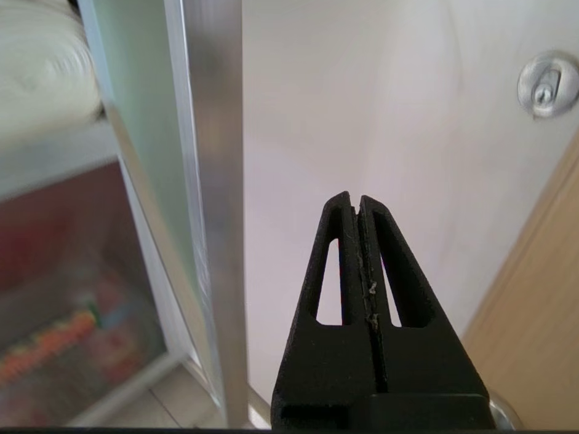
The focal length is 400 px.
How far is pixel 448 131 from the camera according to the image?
1.331 ft

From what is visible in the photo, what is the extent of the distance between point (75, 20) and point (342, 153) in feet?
1.522

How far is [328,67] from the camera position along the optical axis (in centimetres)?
48.1

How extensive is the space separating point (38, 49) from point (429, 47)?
0.574 metres

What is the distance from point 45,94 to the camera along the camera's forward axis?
660 millimetres

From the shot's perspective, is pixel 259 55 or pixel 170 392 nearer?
pixel 259 55

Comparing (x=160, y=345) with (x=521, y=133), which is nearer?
(x=521, y=133)

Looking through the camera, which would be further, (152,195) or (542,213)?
(152,195)

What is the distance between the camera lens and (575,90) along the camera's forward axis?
0.307 m

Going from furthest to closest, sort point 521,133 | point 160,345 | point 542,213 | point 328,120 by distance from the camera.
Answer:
point 160,345 > point 328,120 > point 521,133 > point 542,213

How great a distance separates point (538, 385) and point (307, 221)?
0.411 meters

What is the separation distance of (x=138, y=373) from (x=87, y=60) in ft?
2.736

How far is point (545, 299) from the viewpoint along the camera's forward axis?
0.250 m

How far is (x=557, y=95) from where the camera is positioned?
1.044 ft

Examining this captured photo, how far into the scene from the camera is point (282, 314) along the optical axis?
2.717 ft

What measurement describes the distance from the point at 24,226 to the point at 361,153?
59.4 centimetres

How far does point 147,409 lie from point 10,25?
110.7 centimetres

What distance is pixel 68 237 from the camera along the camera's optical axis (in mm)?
790

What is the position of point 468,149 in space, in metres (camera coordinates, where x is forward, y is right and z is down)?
(0.397, 0.184, -0.069)

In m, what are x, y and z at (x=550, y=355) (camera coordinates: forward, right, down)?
(0.263, 0.182, 0.097)

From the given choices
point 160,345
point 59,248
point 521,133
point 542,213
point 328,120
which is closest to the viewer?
point 542,213

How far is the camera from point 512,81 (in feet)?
1.115

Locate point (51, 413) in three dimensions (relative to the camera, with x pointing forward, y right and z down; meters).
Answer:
(0.986, -0.558, 0.464)
